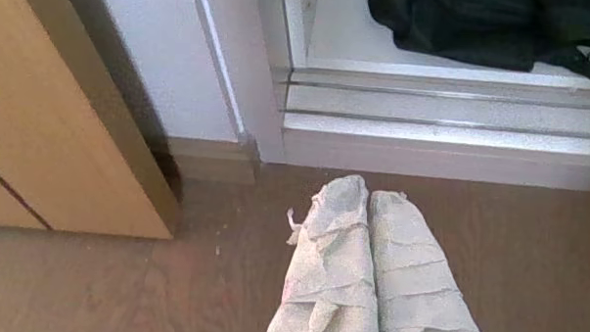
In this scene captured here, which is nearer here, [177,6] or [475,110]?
[177,6]

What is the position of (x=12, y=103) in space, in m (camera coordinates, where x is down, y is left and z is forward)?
(-0.051, 0.233, 0.534)

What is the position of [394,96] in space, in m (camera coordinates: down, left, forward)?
(-0.084, -0.123, 0.786)

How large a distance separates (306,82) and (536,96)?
0.279m

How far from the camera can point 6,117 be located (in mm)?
554

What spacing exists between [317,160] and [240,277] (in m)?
0.179

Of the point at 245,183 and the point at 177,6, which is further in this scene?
the point at 245,183

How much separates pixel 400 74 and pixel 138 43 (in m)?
0.332

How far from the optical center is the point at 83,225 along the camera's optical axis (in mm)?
755

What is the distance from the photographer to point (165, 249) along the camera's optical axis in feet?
2.573

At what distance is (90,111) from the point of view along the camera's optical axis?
53.0cm

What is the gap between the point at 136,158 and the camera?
62.7 cm

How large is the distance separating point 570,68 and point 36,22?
1.929ft

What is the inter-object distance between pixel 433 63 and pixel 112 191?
41.8 centimetres

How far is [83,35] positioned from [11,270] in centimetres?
41.0

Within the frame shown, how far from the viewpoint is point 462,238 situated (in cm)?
76.7

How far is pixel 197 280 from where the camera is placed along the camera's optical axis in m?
0.762

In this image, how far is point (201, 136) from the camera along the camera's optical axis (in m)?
0.765

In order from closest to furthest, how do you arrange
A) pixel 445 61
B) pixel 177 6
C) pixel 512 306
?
pixel 177 6 < pixel 512 306 < pixel 445 61

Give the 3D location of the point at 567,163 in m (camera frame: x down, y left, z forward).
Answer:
(-0.003, -0.324, 0.750)

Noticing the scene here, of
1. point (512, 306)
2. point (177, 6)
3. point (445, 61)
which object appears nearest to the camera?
point (177, 6)

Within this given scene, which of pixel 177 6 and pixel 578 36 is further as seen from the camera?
pixel 578 36

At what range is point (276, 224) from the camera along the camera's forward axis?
790 mm
